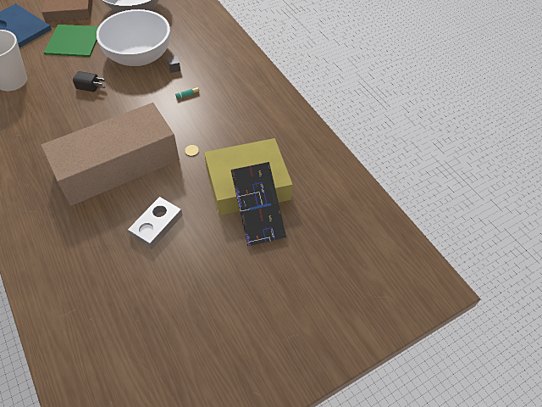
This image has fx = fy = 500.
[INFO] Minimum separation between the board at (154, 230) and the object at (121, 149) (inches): 2.6
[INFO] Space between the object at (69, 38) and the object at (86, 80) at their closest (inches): 2.8
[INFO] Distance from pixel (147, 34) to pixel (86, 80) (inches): 7.2
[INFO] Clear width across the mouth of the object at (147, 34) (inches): 5.2
